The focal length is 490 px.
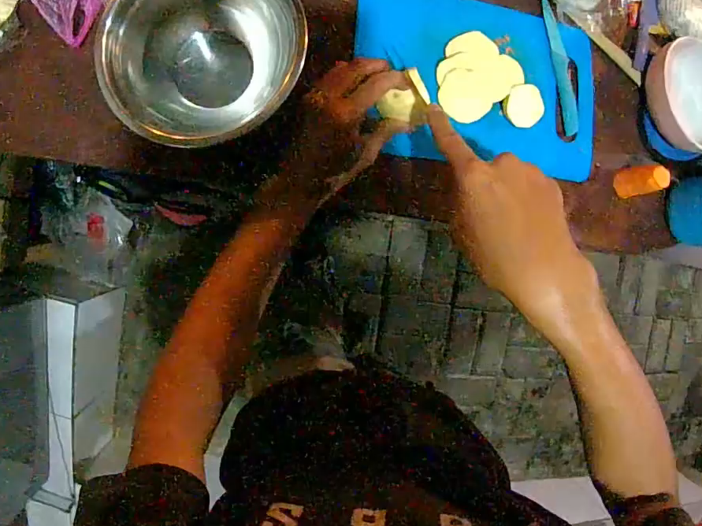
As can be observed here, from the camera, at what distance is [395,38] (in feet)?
1.574

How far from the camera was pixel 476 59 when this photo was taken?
1.506 ft

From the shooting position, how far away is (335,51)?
0.481 m

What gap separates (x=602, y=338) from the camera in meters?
0.310

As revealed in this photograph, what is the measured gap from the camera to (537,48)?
1.658ft

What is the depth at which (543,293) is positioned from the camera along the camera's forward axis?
315 millimetres

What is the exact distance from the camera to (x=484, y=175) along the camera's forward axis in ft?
1.090

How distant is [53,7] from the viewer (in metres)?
0.378

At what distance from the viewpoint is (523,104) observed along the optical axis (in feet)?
1.586
